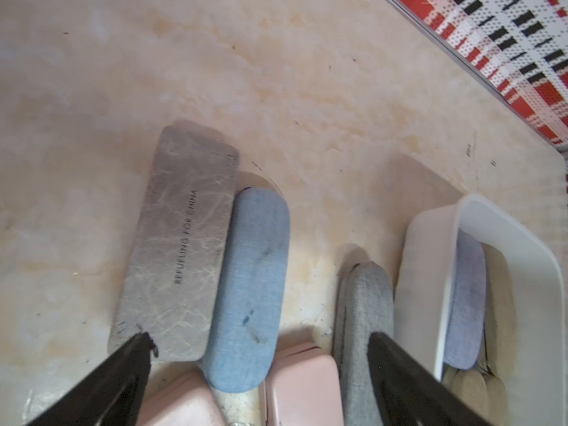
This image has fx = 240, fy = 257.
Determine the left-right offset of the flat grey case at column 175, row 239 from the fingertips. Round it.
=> 6 cm to the left.
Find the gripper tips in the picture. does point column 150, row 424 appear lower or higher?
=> Lower.
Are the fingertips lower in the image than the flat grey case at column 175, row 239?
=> Yes.
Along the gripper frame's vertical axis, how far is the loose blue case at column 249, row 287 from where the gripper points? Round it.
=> 5 cm down.
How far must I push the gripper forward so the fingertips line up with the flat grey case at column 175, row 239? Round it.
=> About 8 cm.
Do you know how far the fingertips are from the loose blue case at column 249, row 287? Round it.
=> About 10 cm.
